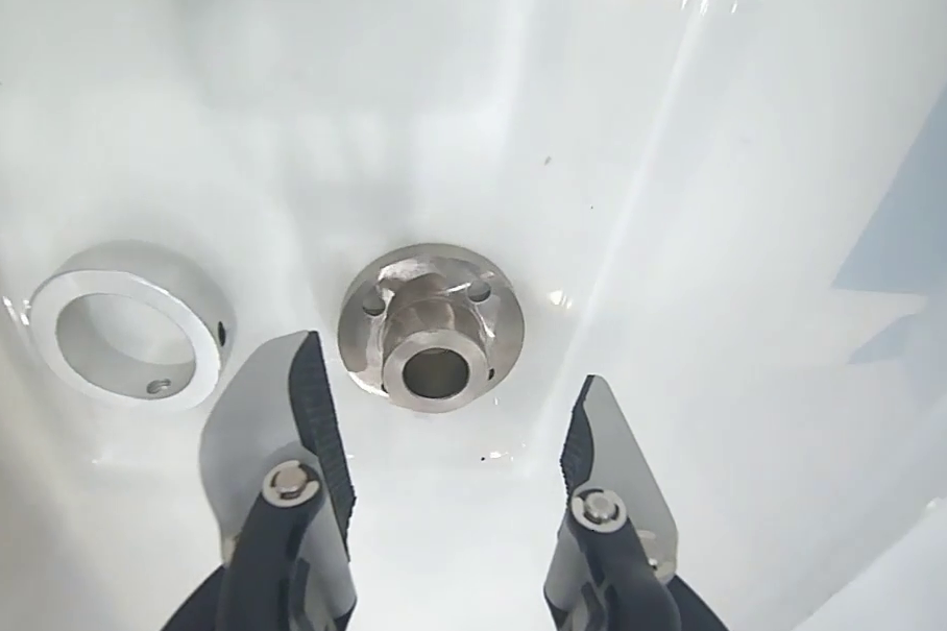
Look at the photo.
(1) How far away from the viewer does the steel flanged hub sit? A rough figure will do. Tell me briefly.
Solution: That's 13cm.
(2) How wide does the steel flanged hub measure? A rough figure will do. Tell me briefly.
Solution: My estimate is 5cm.
